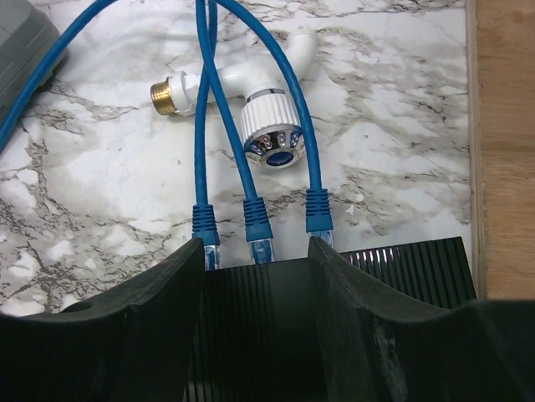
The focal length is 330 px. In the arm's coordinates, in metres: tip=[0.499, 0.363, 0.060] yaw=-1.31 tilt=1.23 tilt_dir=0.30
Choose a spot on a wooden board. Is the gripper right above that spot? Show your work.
Wooden board: pixel (500, 25)
Where the gripper would land: (259, 251)
Offset right in the picture ≈ 0.150 m
Offset up in the picture ≈ 0.141 m
Picture right, in the arm's axes = (cos(yaw), sin(yaw)) = (cos(-1.31), sin(-1.31)) = (0.258, -0.966)
Picture up, in the arm's axes = (-sin(yaw), cos(yaw)) = (0.966, 0.258)
Move = offset right × picture right + offset up × picture up = 0.150 × (0.258, -0.966) + 0.141 × (0.966, 0.258) = (0.175, -0.109) m
Target = tip + move = (0.499, 0.363) + (0.175, -0.109) = (0.674, 0.254) m
Distance to move = √(0.175² + (-0.109)²) = 0.206 m
Lined up (within 0.02 m)? 0.206 ≥ 0.02, so no
